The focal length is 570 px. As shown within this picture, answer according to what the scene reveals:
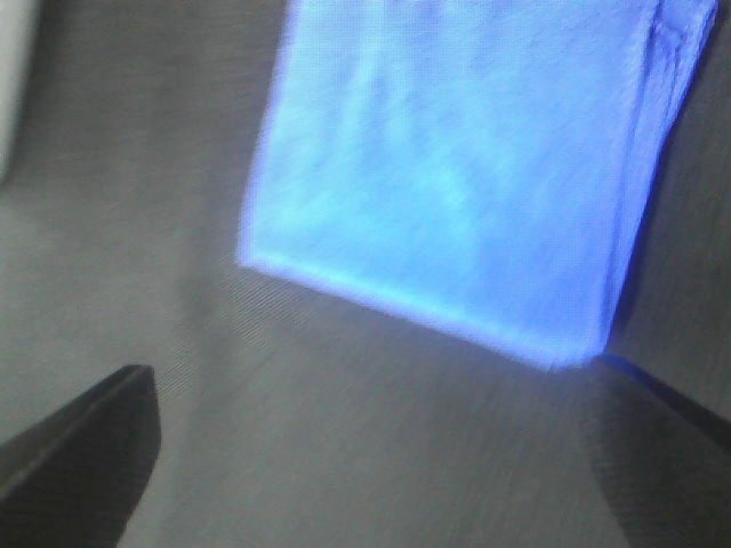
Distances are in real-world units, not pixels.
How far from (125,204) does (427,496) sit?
25.0cm

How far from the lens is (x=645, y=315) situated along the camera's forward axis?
0.768 feet

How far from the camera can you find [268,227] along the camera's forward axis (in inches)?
11.77

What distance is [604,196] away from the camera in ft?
0.720

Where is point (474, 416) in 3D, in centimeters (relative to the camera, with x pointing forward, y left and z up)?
(26.9, -5.1, -7.6)

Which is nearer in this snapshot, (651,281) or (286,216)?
(651,281)

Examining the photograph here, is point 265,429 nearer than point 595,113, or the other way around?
point 595,113

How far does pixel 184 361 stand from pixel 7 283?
18.1cm

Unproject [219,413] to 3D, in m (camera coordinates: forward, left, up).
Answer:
(0.341, 0.087, -0.095)

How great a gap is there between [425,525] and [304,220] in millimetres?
163

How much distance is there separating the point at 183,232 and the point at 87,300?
0.332 feet

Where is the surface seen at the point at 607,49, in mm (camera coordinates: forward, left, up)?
(218, -91, 77)

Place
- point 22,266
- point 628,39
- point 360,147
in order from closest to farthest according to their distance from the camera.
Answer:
point 628,39 < point 360,147 < point 22,266

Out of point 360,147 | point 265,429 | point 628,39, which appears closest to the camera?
point 628,39

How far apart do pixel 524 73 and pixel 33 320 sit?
37.8 centimetres

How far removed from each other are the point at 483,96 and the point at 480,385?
13.0 cm

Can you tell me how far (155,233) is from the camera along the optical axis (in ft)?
1.158

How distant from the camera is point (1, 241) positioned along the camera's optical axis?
0.429 metres

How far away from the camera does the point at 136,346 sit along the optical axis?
1.214 feet

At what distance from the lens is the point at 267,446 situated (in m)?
0.327

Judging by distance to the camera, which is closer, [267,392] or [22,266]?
[267,392]

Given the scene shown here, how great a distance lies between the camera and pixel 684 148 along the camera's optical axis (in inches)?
8.79

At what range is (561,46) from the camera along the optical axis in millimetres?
224
